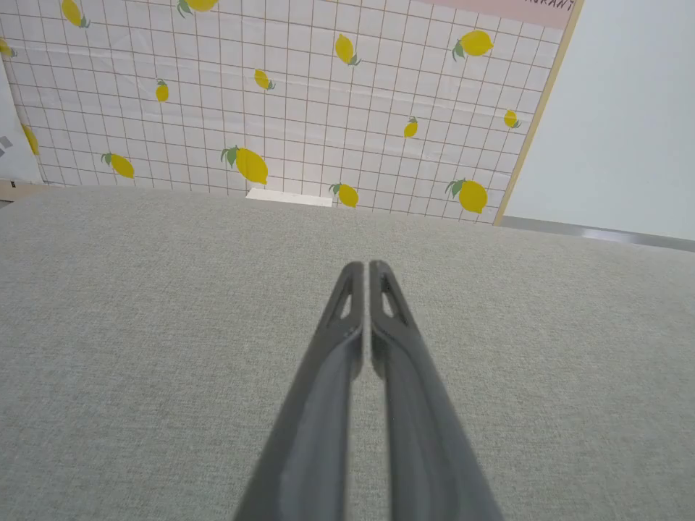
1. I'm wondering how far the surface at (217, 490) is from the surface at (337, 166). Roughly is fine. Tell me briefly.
Looks like 82 cm.
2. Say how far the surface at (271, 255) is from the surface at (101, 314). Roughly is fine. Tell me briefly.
~14 cm
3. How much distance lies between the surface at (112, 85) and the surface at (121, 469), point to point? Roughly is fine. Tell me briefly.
My estimate is 93 cm.
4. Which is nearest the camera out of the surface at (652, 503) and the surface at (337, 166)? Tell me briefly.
Closer: the surface at (652, 503)
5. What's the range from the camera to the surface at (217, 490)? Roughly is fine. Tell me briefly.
About 17 cm.
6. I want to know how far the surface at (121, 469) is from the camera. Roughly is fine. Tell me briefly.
I'd estimate 17 cm.
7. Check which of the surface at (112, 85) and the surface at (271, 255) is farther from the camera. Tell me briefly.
The surface at (112, 85), I'd say.
